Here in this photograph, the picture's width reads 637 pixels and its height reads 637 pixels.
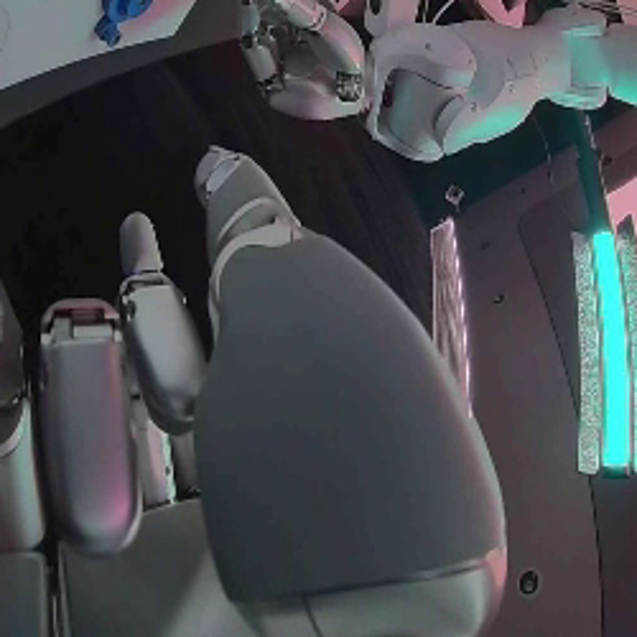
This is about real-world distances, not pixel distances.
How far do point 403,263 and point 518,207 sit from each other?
46.91 inches

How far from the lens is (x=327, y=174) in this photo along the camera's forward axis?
151.9cm

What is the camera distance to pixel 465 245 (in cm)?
264.5

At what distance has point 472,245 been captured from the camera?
2.580 m

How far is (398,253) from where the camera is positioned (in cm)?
211.1

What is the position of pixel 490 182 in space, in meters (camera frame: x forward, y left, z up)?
(2.822, -1.554, 0.918)

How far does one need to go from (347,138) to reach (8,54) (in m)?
1.894

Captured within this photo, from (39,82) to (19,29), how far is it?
91mm

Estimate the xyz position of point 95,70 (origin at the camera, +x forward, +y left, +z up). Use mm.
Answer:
(287, 238, 227)

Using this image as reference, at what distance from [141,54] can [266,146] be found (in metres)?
0.818

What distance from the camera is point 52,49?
0.192 m

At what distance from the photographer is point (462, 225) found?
2.839 m

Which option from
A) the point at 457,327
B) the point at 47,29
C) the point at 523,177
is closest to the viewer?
the point at 47,29

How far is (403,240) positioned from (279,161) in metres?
1.293

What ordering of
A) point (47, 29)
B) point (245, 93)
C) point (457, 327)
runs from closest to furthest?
point (47, 29) < point (245, 93) < point (457, 327)

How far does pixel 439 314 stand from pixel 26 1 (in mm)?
2446

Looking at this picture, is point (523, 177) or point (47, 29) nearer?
point (47, 29)

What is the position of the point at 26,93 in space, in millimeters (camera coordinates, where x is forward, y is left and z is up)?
(210, 260, 170)

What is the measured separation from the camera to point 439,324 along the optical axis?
2287mm

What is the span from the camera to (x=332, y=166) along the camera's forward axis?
5.255 ft

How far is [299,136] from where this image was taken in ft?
4.537

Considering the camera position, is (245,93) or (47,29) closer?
(47,29)
